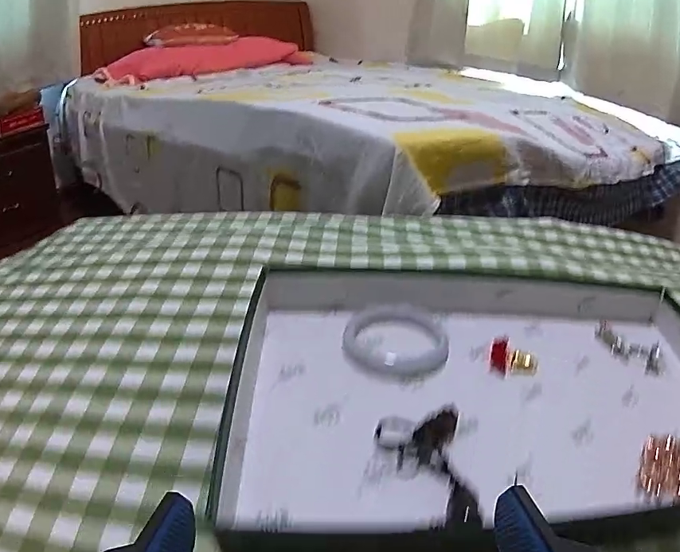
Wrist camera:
Okay, how far behind point (565,203) does point (351,48) sit? A rough figure will do. Roughly 165 centimeters.
Which sits in front relative to the camera, point (660,172) or point (161,301)? Point (161,301).
Any idea how far point (33,380) is from point (161,301)? A rough figure will do. Roughly 12 centimeters.
What's the depth to point (33,380)? A rough figure will do. Roughly 28 centimeters.
Compute the depth of point (283,231) in camera coordinates. A rough figure will do. Roughly 49 centimeters.
Check whether the distance from the camera to point (229,80) exceeds 100 centimeters. Yes or no? Yes.
What distance is there between point (351,48) and point (229,80)? A rough figure will do. Roughly 127 centimeters.
